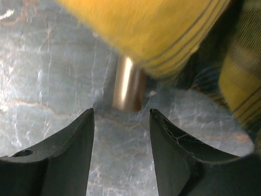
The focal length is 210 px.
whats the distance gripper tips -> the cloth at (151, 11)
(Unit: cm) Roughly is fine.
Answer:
about 10 cm
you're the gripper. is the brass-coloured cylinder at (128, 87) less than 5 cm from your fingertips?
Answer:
yes
